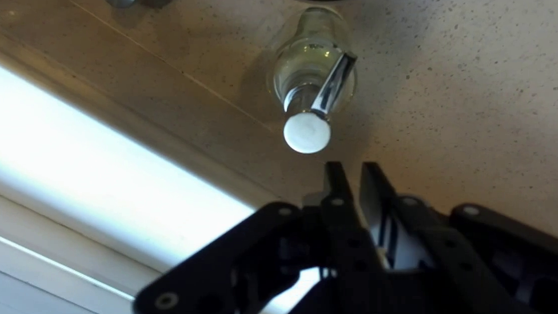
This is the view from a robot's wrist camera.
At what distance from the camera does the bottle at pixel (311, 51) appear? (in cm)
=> 26.1 centimeters
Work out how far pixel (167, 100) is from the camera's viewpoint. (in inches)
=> 13.9 inches
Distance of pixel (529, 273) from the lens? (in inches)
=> 4.0 inches
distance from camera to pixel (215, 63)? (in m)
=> 0.395 meters
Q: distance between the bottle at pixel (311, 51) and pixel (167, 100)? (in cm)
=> 16.0 centimeters
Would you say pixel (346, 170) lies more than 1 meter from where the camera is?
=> No
